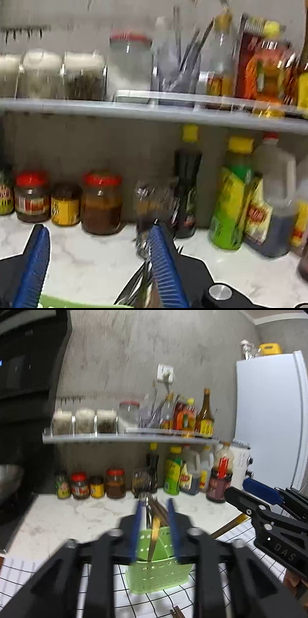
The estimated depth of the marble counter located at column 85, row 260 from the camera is 547 millimeters.
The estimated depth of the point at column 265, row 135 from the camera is 646 millimeters.
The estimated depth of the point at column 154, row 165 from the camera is 695 millimeters.
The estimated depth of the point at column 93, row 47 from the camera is 648 millimeters.
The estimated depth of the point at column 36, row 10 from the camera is 625 millimeters.
